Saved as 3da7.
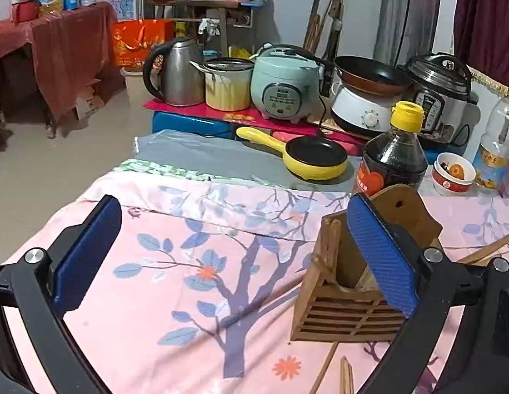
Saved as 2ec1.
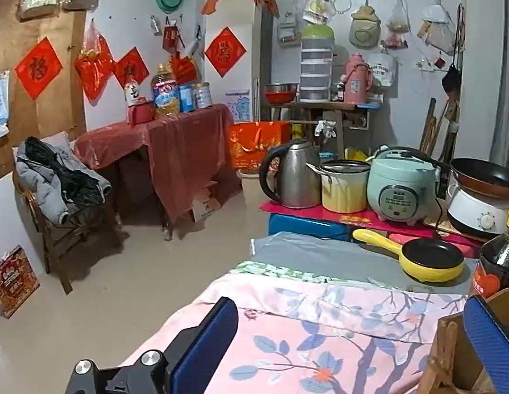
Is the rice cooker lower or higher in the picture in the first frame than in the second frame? higher
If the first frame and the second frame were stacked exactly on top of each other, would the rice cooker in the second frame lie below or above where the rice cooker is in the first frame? below
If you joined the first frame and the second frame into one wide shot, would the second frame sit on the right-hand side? no
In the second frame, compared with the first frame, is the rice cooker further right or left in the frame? right
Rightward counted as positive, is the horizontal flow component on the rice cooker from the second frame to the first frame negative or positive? negative
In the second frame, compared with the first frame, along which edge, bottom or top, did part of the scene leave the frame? bottom
